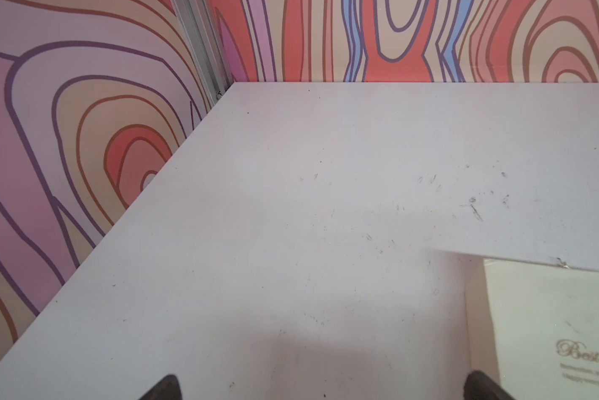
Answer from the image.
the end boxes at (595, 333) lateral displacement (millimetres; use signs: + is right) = 122
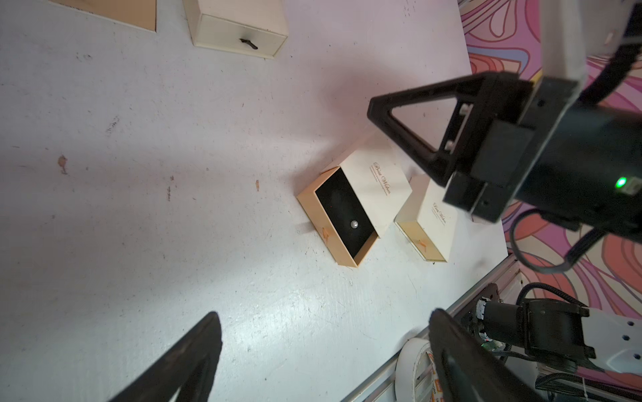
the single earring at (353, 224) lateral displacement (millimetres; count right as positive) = 34
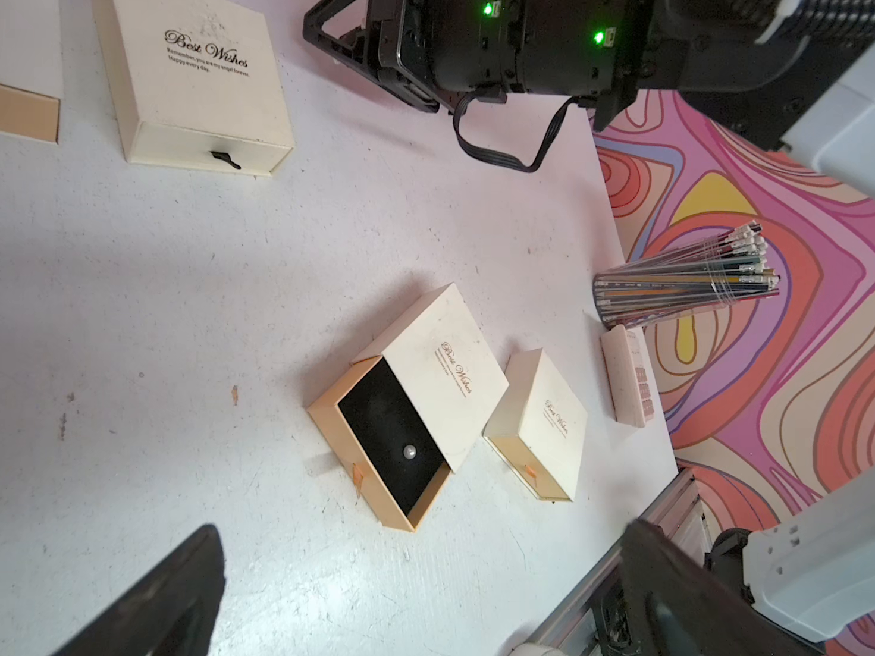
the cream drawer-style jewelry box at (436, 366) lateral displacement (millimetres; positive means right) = 13
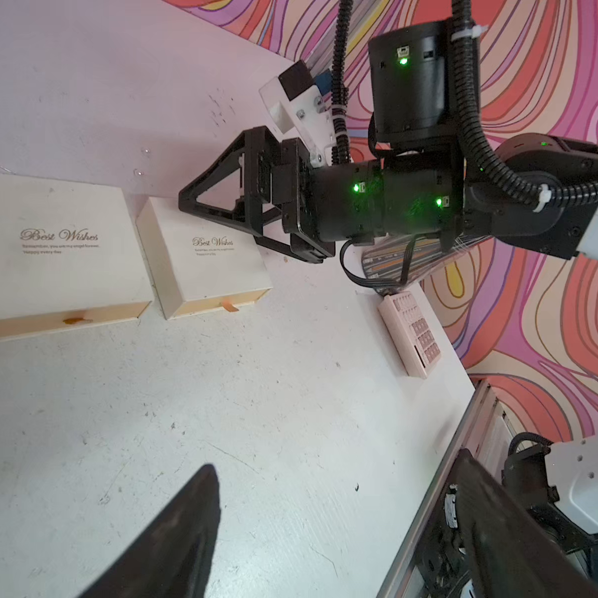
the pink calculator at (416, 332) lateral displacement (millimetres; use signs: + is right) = 123
